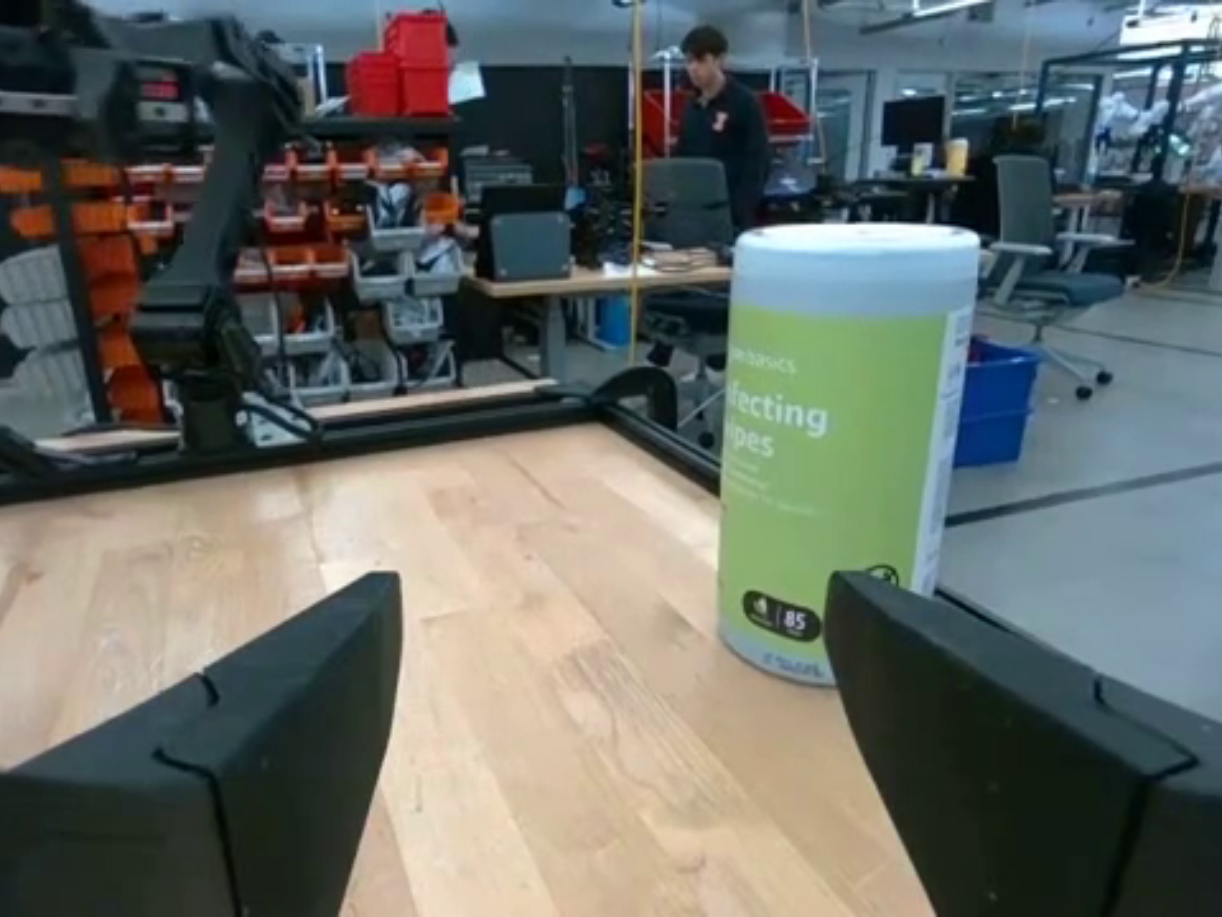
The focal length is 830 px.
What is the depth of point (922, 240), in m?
0.341
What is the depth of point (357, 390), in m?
2.347
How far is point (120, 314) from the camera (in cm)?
257.6
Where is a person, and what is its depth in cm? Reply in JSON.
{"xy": [716, 103], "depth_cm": 332.5}
